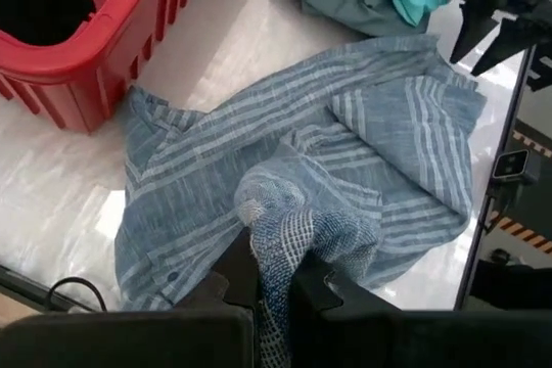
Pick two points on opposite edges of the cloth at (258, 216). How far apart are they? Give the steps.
Actual span ≈ 45.0 cm
Endpoints: (115, 247), (469, 172)
Span in pixels = √((469 − 115)² + (247 − 172)²) = 362 px
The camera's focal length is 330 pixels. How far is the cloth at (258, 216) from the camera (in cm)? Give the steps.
Distance from the camera = focal length × actual span ÷ span in pixels = 330 × 45.0 ÷ 362 = 41.0 cm
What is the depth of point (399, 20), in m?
0.476
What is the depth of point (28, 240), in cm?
36.7
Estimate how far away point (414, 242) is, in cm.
41.9
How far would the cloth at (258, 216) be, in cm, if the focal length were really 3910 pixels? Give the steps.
Distance from the camera = focal length × actual span ÷ span in pixels = 3910 × 45.0 ÷ 362 = 486.0 cm
